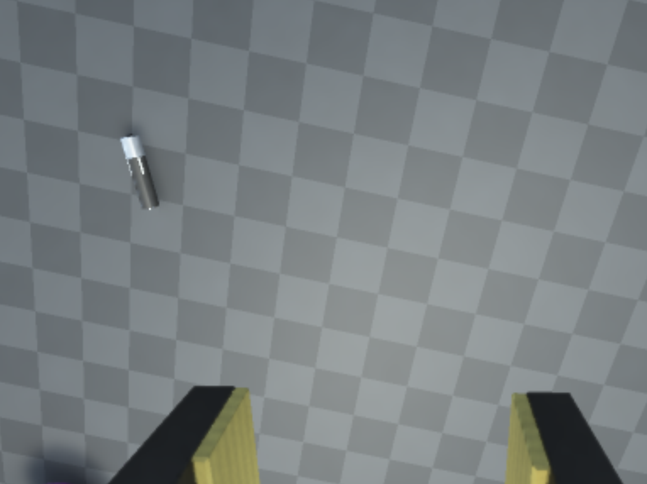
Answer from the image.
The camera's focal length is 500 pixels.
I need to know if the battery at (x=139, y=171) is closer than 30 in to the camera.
Yes
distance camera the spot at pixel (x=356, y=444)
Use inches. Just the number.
15
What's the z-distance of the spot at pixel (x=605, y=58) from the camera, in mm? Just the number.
261
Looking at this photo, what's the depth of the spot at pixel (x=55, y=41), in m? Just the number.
0.32
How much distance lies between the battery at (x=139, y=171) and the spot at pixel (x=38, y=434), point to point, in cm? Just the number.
24
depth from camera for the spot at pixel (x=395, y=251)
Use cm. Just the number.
32
